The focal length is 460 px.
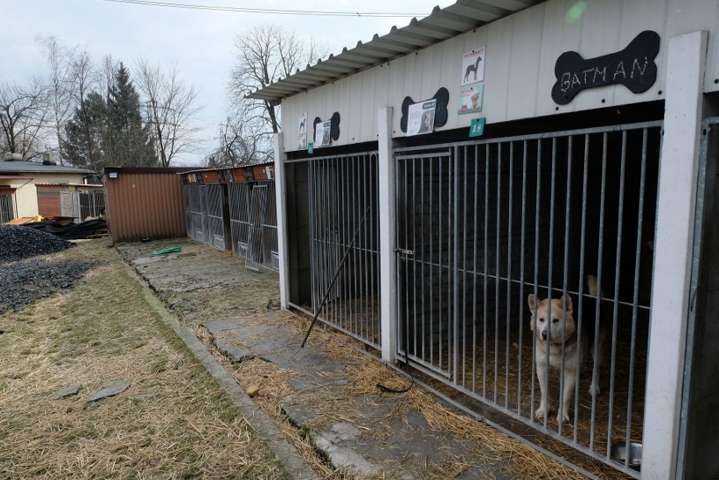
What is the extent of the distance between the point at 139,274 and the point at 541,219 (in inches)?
351

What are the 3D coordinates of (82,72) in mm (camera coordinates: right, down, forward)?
(-21444, -12931, 35460)

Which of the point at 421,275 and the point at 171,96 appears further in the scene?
the point at 171,96

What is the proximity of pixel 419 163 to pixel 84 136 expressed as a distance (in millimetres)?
39420

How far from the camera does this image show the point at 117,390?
4.49 m

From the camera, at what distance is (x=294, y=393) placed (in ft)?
14.1

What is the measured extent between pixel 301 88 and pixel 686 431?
534cm

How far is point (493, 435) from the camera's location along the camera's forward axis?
3468mm

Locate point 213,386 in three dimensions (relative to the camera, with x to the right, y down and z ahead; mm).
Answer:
(-1423, 1427, 4481)

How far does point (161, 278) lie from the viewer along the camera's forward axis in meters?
10.0

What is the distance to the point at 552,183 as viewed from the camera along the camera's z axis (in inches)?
113

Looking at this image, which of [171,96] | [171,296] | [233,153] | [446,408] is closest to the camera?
[446,408]

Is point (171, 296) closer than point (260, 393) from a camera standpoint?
No

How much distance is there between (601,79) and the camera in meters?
2.72

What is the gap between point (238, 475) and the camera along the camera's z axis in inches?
122

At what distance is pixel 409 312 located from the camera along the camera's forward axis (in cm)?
514

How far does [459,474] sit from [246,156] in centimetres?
2896

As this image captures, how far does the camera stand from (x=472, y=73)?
12.0ft

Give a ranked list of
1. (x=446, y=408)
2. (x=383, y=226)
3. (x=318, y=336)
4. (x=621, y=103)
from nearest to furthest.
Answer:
1. (x=621, y=103)
2. (x=446, y=408)
3. (x=383, y=226)
4. (x=318, y=336)

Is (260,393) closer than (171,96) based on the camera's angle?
Yes

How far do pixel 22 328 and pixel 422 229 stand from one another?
619cm

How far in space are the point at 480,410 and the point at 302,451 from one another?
1.53 metres

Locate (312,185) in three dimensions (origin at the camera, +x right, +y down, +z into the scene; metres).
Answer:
(-0.63, -0.73, 6.16)
